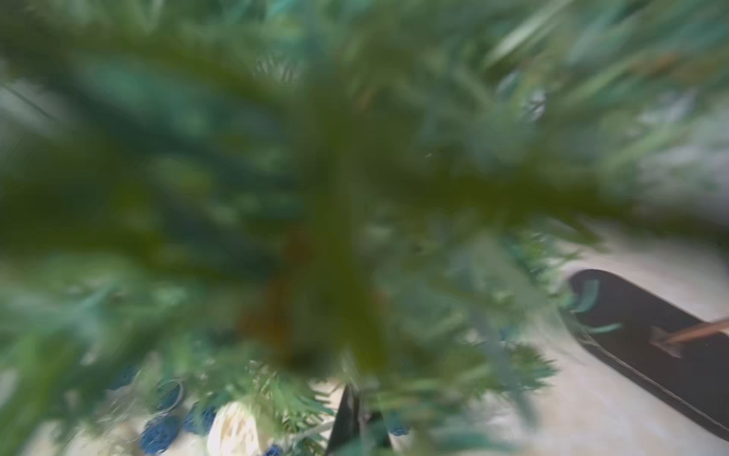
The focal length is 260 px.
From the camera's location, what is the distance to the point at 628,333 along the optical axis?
290mm

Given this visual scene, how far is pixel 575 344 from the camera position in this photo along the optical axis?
29.8cm

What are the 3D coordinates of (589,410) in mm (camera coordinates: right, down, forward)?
(237, 160, 262)

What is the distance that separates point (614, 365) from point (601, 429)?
68 millimetres

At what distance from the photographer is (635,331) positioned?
29.2cm

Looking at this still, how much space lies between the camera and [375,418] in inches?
3.06

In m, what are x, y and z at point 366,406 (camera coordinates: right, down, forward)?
(0.002, 0.049, 0.083)

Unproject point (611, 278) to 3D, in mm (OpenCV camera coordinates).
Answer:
(327, 43, 331)

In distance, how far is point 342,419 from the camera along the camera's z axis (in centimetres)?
7.4

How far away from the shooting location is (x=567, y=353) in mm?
293

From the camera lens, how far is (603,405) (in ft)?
0.87

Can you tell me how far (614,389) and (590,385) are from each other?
0.02 meters

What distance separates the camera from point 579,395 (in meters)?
0.27

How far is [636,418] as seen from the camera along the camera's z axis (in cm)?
25.8
